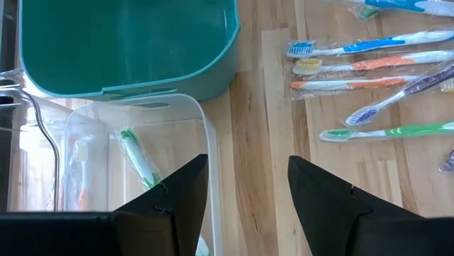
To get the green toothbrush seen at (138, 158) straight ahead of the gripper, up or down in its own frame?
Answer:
Down.
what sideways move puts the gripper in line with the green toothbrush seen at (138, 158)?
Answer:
0.12 m to the left.
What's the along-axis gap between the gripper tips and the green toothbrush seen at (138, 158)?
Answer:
Approximately 0.14 m.
